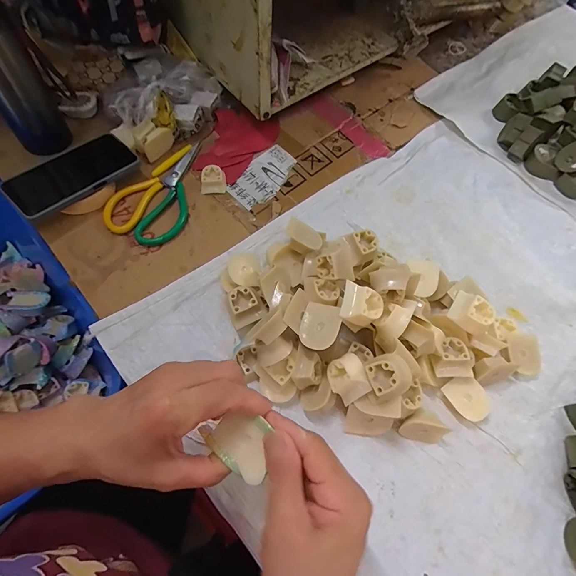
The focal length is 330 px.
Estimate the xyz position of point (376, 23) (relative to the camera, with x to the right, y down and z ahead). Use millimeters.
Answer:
(160, -476, 600)

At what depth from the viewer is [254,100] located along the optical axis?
495 millimetres

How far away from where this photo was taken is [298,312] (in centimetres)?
35.5

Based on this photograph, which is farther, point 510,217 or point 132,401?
point 510,217

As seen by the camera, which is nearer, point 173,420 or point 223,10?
point 173,420

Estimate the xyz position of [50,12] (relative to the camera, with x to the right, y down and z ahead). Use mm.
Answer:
(-294, -341, 412)

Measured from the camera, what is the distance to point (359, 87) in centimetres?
60.4

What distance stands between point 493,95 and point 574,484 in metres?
0.64

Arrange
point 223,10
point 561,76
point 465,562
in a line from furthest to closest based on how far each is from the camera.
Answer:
point 561,76, point 223,10, point 465,562

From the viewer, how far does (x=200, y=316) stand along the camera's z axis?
1.381 feet

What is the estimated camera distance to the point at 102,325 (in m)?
0.39

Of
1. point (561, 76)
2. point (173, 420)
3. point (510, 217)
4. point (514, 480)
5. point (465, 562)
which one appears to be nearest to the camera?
point (173, 420)

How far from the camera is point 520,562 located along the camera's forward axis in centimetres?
33.2

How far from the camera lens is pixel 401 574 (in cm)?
32.1

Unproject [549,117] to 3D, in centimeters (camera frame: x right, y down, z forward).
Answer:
(44.5, -28.9, 56.5)

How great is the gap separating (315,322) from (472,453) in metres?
0.23

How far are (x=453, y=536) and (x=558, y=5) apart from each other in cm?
111.0

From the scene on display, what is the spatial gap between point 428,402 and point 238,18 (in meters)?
0.53

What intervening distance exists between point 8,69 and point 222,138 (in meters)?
0.28

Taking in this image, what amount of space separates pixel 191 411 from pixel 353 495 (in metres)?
0.11

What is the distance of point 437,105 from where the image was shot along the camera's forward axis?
595 millimetres

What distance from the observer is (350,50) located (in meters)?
0.57

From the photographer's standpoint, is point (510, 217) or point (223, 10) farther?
point (510, 217)
